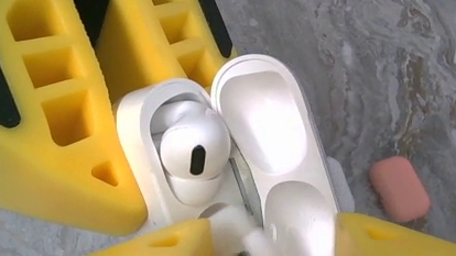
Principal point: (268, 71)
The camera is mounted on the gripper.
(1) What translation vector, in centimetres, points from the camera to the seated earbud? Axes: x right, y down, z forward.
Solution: (-1.6, 1.6, 8.7)
